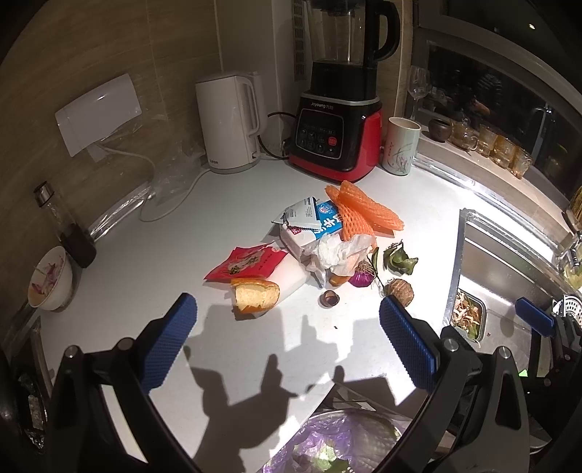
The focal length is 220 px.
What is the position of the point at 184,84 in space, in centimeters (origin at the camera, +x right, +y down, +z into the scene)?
(-26.2, -38.9, 42.9)

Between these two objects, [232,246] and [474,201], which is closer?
[232,246]

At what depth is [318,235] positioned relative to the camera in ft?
1.109

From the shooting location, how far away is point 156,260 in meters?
0.370

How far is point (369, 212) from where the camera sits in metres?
0.350

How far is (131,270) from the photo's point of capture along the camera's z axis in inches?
13.96

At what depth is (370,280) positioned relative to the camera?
1.036ft

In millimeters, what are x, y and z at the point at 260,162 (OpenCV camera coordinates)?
(-72, -204, 587)

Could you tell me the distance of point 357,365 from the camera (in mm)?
240

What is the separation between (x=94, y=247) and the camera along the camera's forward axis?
1.274 ft

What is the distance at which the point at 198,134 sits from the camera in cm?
52.1

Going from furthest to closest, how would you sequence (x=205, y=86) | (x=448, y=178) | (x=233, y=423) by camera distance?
(x=448, y=178)
(x=205, y=86)
(x=233, y=423)

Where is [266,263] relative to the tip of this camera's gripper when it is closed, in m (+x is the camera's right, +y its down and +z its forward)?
(-0.026, 0.001, 0.163)

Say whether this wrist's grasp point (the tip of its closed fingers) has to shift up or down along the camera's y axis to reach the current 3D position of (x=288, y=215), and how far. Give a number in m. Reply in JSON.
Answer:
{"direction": "up", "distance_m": 0.070}

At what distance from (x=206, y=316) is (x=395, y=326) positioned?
0.902 feet

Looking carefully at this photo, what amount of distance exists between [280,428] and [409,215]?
1.443ft

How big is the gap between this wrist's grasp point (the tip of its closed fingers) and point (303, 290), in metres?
0.198

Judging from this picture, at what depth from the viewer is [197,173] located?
543 mm

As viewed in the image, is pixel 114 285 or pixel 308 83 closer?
pixel 114 285

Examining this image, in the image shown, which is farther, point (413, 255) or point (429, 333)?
point (413, 255)

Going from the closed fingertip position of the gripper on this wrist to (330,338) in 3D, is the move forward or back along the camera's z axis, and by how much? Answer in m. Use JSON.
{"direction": "forward", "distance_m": 0.139}

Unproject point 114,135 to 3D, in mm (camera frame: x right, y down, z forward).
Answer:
(-378, -221, 344)

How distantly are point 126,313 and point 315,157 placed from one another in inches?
19.68

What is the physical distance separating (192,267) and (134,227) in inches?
8.85

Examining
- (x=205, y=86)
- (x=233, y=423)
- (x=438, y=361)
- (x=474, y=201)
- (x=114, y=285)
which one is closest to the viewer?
(x=438, y=361)

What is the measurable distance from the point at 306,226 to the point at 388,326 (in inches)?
10.01

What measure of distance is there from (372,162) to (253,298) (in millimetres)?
431
